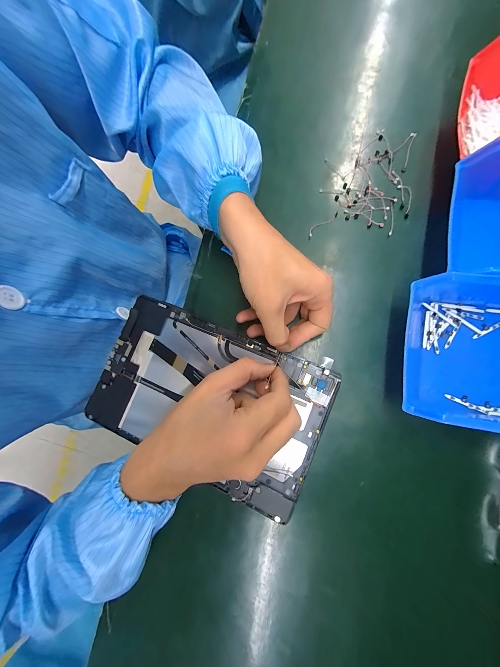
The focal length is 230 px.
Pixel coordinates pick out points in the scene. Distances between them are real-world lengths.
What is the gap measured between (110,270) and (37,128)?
119 millimetres

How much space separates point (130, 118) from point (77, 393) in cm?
28.9

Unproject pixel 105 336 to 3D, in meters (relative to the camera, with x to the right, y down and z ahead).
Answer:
(-0.165, 0.004, 0.269)

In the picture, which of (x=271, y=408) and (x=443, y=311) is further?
(x=443, y=311)

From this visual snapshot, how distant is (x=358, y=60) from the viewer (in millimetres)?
301

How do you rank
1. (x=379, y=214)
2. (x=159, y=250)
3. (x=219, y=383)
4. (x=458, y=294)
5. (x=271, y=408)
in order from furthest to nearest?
1. (x=159, y=250)
2. (x=379, y=214)
3. (x=458, y=294)
4. (x=219, y=383)
5. (x=271, y=408)

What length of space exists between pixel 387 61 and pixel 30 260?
572 mm

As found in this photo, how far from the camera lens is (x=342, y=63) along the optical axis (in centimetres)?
31.3

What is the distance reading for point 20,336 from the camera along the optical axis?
0.651 feet

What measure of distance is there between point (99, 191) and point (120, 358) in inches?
6.84

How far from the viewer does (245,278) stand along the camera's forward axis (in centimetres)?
19.7

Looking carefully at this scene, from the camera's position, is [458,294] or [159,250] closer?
[458,294]

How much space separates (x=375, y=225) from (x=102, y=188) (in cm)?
29.7

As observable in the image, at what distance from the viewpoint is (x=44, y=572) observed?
0.202 m

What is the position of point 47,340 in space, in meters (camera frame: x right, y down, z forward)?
(-0.186, 0.006, 0.215)

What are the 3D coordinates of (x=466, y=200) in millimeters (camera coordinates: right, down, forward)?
(238, -145, 257)

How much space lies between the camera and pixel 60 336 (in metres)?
0.222

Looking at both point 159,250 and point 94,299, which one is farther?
point 159,250

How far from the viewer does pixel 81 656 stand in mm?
477

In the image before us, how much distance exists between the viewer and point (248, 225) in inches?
7.71

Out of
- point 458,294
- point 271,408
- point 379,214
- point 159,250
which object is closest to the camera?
point 271,408

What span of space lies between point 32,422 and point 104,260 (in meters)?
0.177

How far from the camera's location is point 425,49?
1.079ft
